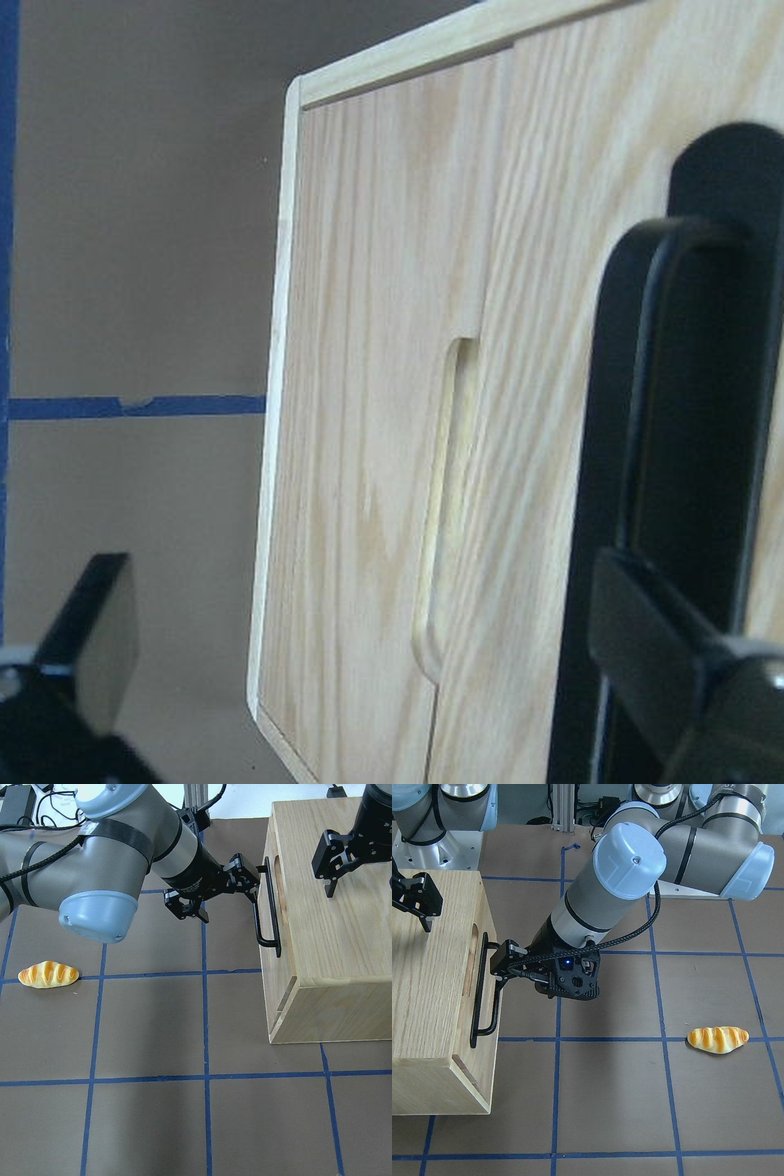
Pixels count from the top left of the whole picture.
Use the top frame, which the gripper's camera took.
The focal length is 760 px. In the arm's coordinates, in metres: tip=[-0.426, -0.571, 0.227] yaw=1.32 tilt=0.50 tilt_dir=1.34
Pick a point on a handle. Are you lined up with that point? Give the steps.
Handle: pixel (663, 492)
Spot straight below the gripper: (104, 390)
Offset right in the picture: about 0.059 m
Offset up in the picture: about 0.015 m, ignoring height (the point only appears below the landing spot because of the viewpoint)
Picture right, in the arm's axes = (cos(yaw), sin(yaw)) = (cos(1.32), sin(1.32)) = (0.248, 0.969)
Picture up, in the arm's axes = (-sin(yaw), cos(yaw)) = (-0.969, 0.248)
Move = offset right * picture right + offset up * picture up = 0.059 * (0.248, 0.969) + 0.015 * (-0.969, 0.248) = (0.000, 0.061) m
Target = tip + move = (-0.426, -0.571) + (0.000, 0.061) = (-0.426, -0.510) m
Length of the move = sqrt(0.000^2 + 0.061^2) = 0.061 m
Lined up (within 0.02 m)? 0.061 >= 0.02, so no
